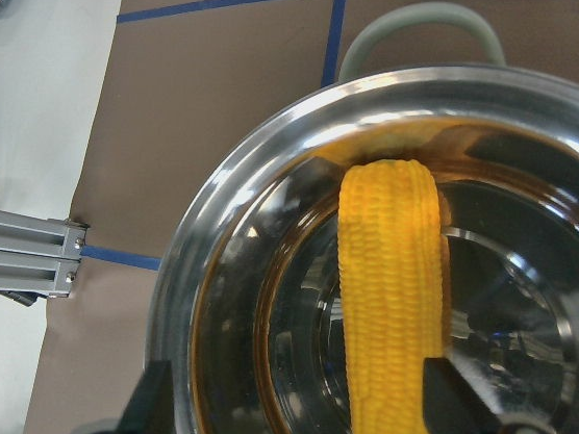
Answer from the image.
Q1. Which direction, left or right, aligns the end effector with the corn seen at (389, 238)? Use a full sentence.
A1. Relative to my fingers, the corn is on my right.

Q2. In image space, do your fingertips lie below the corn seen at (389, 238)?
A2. Yes.

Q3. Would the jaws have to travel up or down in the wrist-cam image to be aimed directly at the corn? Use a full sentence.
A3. In the camera picture, the jaws need to travel toward the corn by going up.

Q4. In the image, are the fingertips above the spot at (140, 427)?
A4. Yes.

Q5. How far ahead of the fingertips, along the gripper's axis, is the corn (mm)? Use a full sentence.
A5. The forward distance from the fingertips along the gripper's pointing direction to the corn is 58 mm.

